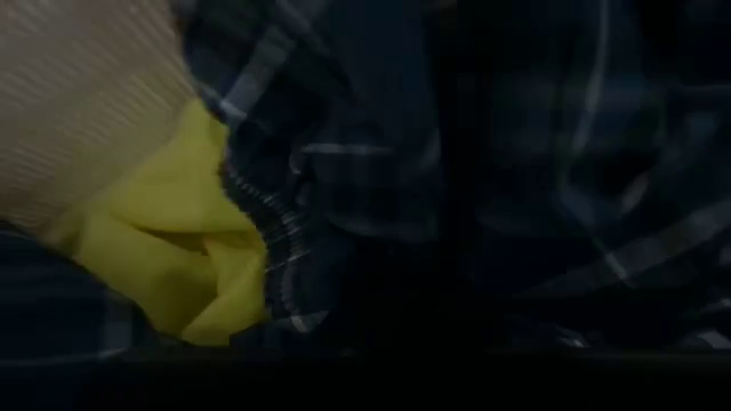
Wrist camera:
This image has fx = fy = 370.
The 3D distance between pixel x=633, y=359 and pixel x=668, y=367 comes to 3 mm.
The direct distance between pixel x=125, y=364 and pixel x=642, y=361 works out to 51 mm.
Measured from the camera, pixel x=642, y=361 is 35 mm away.
